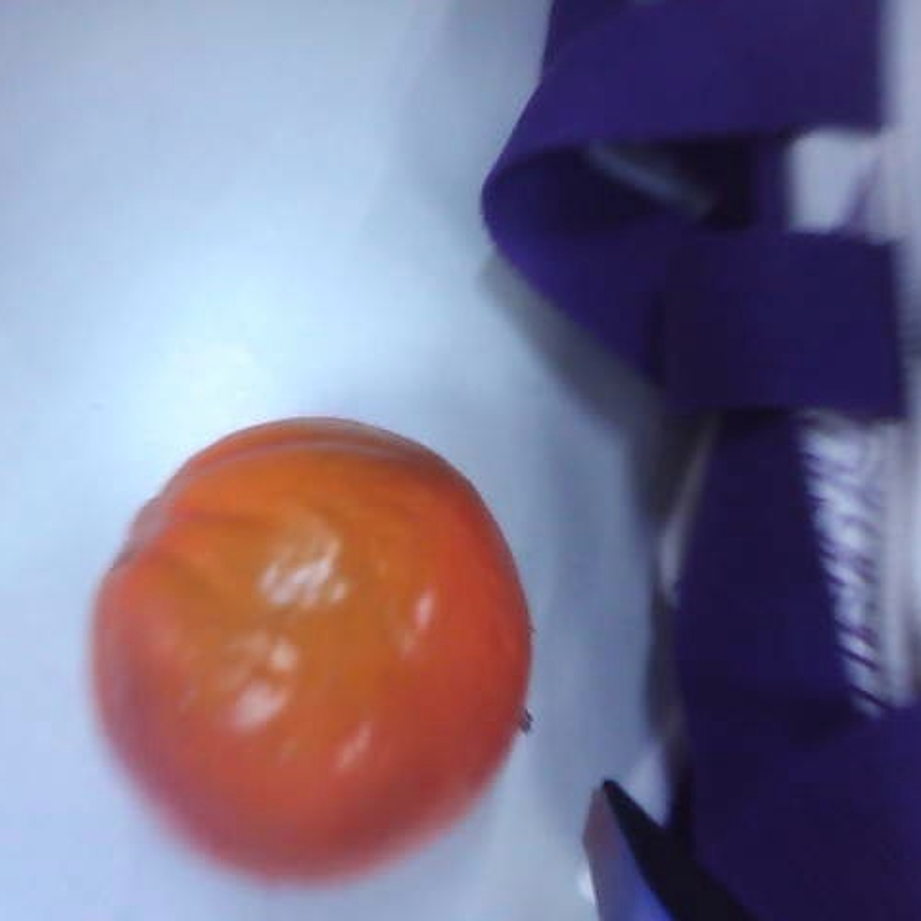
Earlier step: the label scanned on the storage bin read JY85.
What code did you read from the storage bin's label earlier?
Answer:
JY85
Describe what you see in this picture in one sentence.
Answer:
A slightly wrinkled orange-red tomato sits on a pale, smooth surface beside looped dark purple straps, with a dark-edged pointed object partly visible at the bottom.
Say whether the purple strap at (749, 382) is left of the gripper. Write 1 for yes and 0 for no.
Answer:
0
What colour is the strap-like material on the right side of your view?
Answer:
Dark purple
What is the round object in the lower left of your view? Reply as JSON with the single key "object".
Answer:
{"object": "tomato"}
